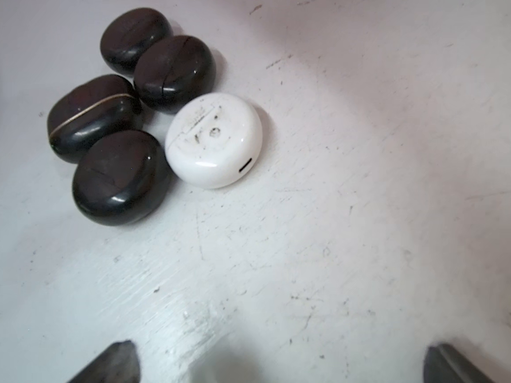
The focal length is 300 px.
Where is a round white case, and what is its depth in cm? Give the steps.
Position in the image: (213, 141)
Opposite edges: (199, 186), (229, 94)
Size in the image = sqrt((229 - 199)^2 + (186 - 94)^2) = 97 px
True size: about 4.5 cm
Distance = focal length * true size / size in the image = 300 * 4.5 / 97 = 13.9 cm
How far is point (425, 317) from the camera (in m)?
0.109
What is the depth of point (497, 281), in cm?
10.9
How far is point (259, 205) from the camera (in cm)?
14.2
